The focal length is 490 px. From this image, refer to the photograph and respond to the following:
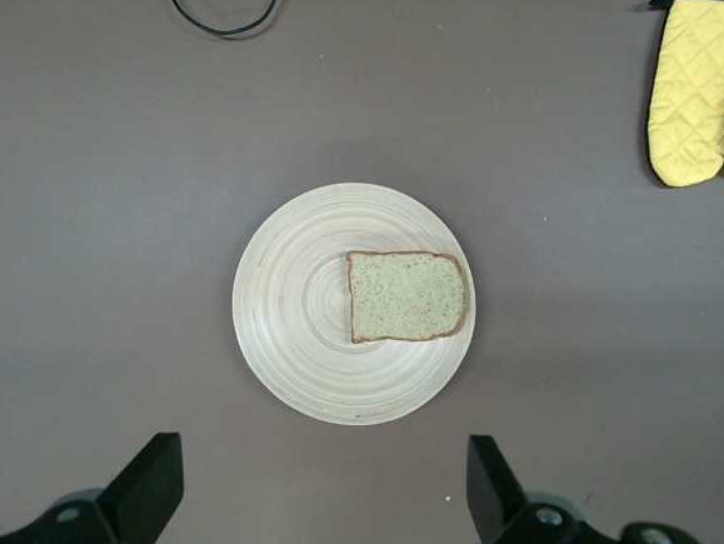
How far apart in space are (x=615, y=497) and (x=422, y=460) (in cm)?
26.4

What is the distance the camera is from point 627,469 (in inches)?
25.27

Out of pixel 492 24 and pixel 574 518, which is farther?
pixel 492 24

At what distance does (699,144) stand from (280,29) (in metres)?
0.550

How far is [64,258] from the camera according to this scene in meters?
0.641

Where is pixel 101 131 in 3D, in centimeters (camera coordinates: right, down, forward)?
(-34.5, -18.5, 63.5)

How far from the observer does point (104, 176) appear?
2.091ft

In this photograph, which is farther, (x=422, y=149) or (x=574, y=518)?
(x=422, y=149)

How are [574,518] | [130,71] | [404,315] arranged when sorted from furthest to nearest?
[130,71]
[404,315]
[574,518]

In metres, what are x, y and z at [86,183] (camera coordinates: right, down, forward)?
(-0.367, -0.118, 0.638)

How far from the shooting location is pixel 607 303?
635mm

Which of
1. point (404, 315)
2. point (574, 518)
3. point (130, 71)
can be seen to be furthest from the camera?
point (130, 71)

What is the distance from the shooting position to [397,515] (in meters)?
0.650

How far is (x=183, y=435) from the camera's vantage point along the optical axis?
0.649m

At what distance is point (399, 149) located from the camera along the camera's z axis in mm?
634

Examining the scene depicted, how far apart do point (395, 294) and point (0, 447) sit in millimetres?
583

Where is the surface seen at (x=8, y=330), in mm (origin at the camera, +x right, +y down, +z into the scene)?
(-482, 80, 645)

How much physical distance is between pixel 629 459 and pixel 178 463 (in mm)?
673

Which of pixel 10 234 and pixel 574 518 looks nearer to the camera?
pixel 574 518

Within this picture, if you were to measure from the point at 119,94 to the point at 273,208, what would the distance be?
252mm

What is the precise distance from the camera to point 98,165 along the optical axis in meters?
0.637

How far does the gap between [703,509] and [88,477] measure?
0.833 metres

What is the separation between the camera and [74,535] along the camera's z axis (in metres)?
0.095
